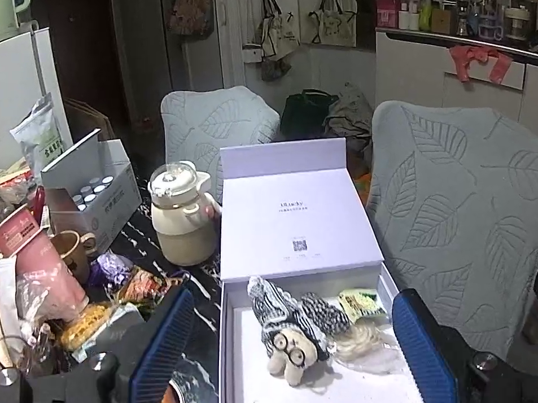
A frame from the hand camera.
(1) A box must be placed so both the pink cup and the cream teapot are to its right in the image. Which one should it sit just beside, the cream teapot or the pink cup?
Solution: the pink cup
(2) If tape were laid horizontally from the left edge of the picture, which would it reach only using more tape, the green snack packet at [362, 303] or the pink cup?
Solution: the green snack packet
(3) If a divider is placed between the cream teapot and the green snack packet at [362, 303], on which side of it in the image does the cream teapot end up, left or right?
Solution: left
